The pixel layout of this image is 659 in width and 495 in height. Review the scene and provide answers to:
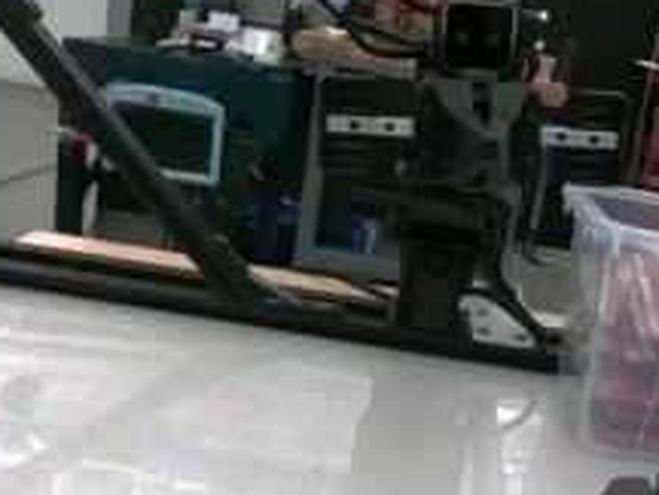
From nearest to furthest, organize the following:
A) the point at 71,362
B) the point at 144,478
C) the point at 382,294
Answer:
the point at 144,478, the point at 71,362, the point at 382,294

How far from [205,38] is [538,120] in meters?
2.28

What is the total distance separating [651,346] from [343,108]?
235 millimetres

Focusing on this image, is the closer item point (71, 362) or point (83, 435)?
point (83, 435)

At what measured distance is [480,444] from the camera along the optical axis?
58.1 cm

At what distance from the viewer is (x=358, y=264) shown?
300.6cm

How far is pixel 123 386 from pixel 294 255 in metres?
2.27

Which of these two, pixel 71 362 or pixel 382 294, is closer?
pixel 71 362

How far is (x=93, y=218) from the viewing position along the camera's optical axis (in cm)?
285.7

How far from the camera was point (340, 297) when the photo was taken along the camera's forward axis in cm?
80.6

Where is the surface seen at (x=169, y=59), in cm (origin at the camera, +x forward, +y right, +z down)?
(260.5, -36.9, -45.2)

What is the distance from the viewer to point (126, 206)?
2.84m

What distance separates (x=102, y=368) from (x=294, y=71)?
2.10 metres

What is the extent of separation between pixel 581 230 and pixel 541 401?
12.0 centimetres

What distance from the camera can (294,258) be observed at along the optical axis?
9.435ft

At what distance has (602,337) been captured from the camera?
0.57m

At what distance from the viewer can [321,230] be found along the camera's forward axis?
115.92 inches

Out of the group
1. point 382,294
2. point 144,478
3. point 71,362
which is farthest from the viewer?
point 382,294

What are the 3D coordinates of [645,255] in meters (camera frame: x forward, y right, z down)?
(0.552, 0.183, 0.003)

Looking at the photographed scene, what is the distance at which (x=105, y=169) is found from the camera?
2.79 meters

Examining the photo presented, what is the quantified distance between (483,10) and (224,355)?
277mm

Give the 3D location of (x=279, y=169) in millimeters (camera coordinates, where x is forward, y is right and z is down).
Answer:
(2786, -118, -205)
